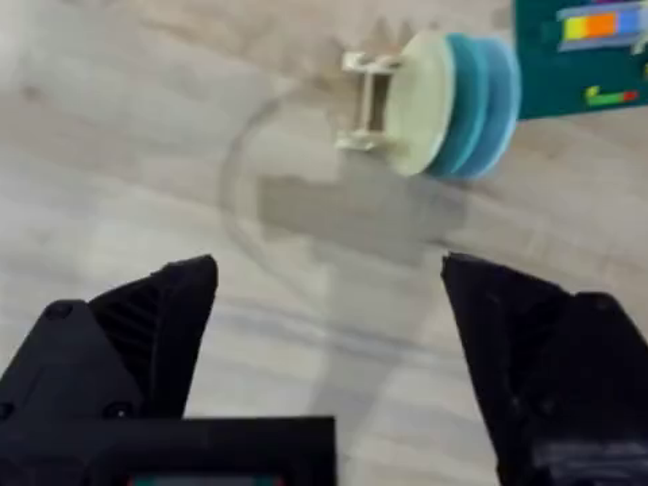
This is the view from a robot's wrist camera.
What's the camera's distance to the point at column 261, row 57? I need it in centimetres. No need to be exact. 43 centimetres
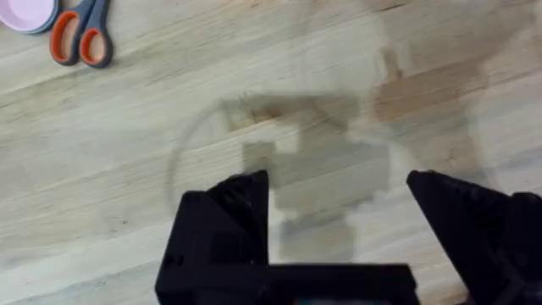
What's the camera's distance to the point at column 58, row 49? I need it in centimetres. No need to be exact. 40 centimetres
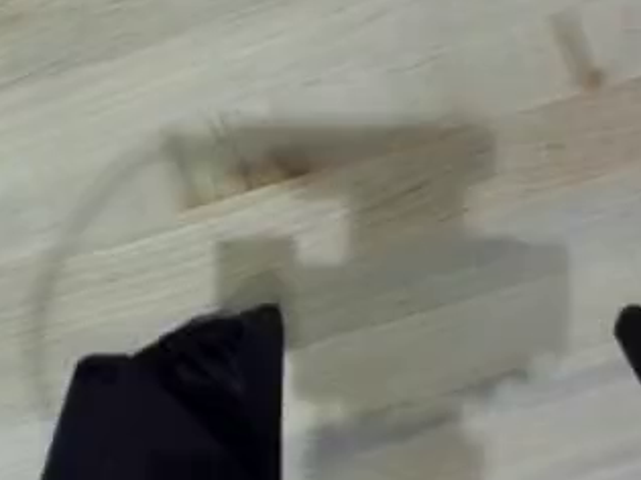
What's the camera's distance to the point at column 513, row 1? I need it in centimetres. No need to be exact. 41 centimetres
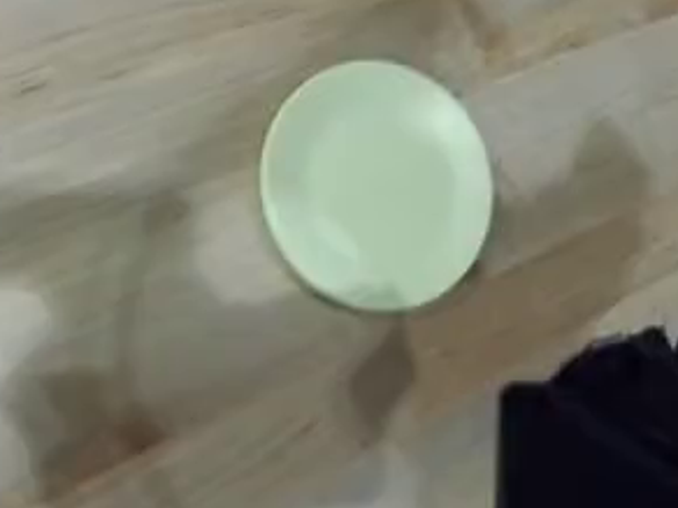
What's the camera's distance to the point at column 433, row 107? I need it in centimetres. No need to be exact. 40 centimetres
